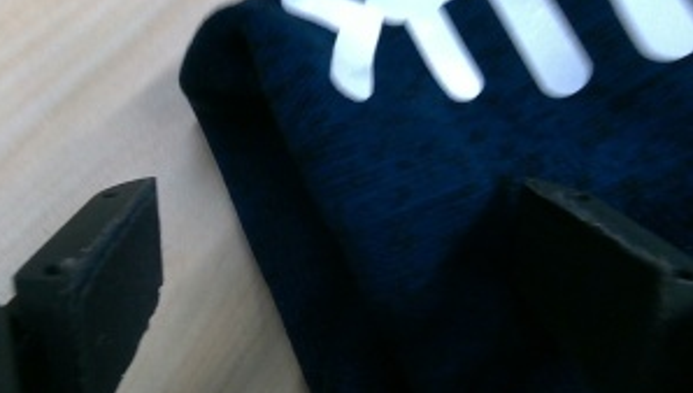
the surface at (182, 5) further from lens than the surface at (556, 63)
A) Yes
B) No
A
Tell me the distance between the surface at (224, 31) and the surface at (556, 63).
A) 0.076 m
B) 0.036 m
C) 0.017 m
A
Figure out whether the surface at (424, 140) or the surface at (222, 159) is nearer the camera.
A) the surface at (222, 159)
B) the surface at (424, 140)
B
Distance of the surface at (280, 24) from the lens?
A) 0.048 m
B) 0.103 m
B
Find the depth of the surface at (224, 31).
A) 0.223 m
B) 0.108 m
C) 0.075 m
D) 0.155 m
B
